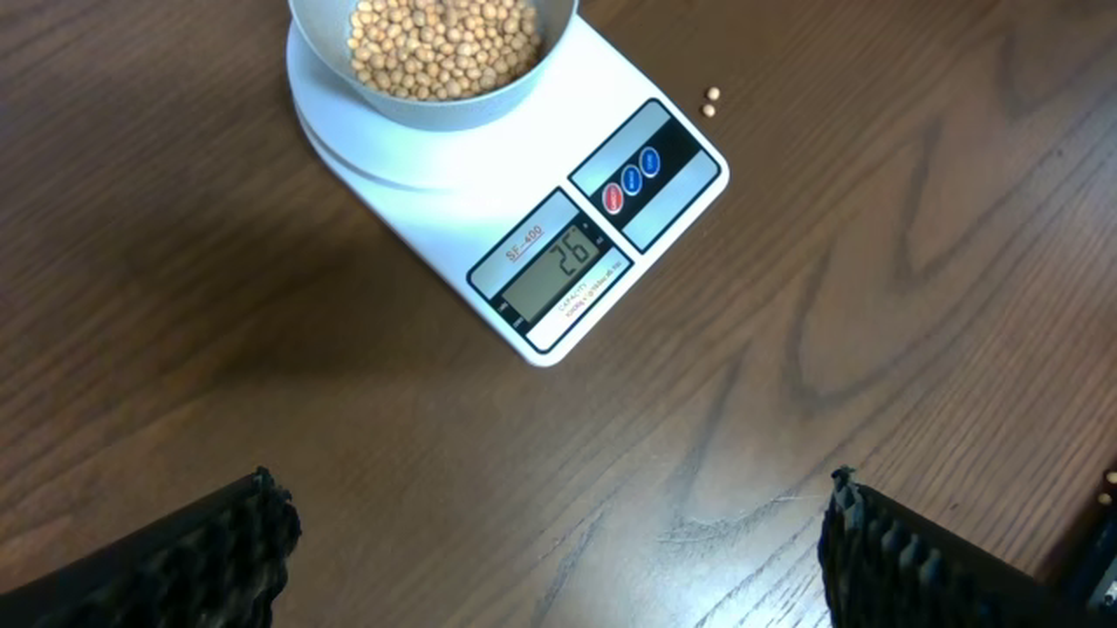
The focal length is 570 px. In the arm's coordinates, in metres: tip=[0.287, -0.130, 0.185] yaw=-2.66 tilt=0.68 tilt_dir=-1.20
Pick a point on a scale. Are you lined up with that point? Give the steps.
Scale: pixel (541, 201)
Going straight down, the gripper lands at: (525, 464)
Error right in the picture ≈ 0.004 m
Error up in the picture ≈ 0.129 m
Picture right, in the arm's axes = (cos(yaw), sin(yaw)) = (cos(-2.66), sin(-2.66)) = (-0.886, -0.463)
Picture up, in the arm's axes = (-sin(yaw), cos(yaw)) = (0.463, -0.886)
Move = error right * picture right + error up * picture up = 0.004 * (-0.886, -0.463) + 0.129 * (0.463, -0.886) = (0.056, -0.116) m
New position = tip + move = (0.287, -0.130) + (0.056, -0.116) = (0.343, -0.246) m
Length of the move = sqrt(0.056^2 + (-0.116)^2) = 0.129 m
Lined up (within 0.02 m)? 0.129 >= 0.02, so no
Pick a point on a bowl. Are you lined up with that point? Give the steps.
Bowl: pixel (424, 119)
Going straight down, the gripper lands at: (525, 464)
Error right in the picture ≈ -0.049 m
Error up in the picture ≈ 0.146 m
Picture right, in the arm's axes = (cos(yaw), sin(yaw)) = (cos(-2.66), sin(-2.66)) = (-0.886, -0.463)
Picture up, in the arm's axes = (-sin(yaw), cos(yaw)) = (0.463, -0.886)
Move = error right * picture right + error up * picture up = -0.049 * (-0.886, -0.463) + 0.146 * (0.463, -0.886) = (0.111, -0.107) m
New position = tip + move = (0.287, -0.130) + (0.111, -0.107) = (0.398, -0.237) m
Length of the move = sqrt(0.111^2 + (-0.107)^2) = 0.154 m
Lined up (within 0.02 m)? 0.154 >= 0.02, so no
